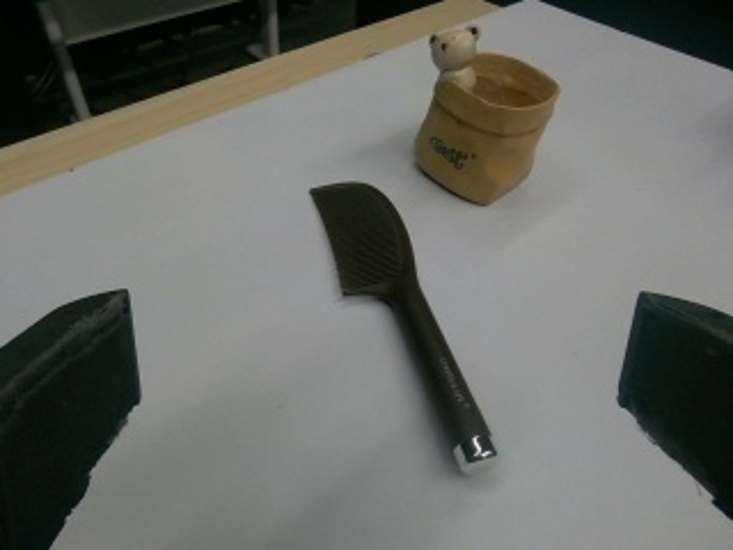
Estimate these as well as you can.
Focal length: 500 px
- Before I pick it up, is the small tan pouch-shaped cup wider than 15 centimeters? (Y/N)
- N
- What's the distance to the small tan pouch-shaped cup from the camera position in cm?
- approx. 31.3 centimeters
